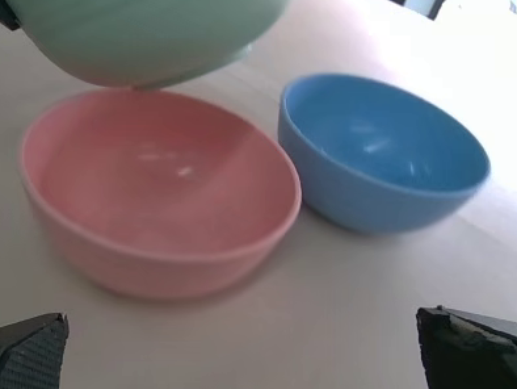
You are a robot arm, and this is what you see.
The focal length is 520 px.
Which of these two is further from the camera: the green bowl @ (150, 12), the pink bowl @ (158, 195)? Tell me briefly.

The pink bowl is further away.

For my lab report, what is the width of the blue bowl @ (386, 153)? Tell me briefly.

It's about 11.3 cm across.

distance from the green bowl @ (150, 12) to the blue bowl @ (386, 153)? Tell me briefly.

It's about 21.6 cm.

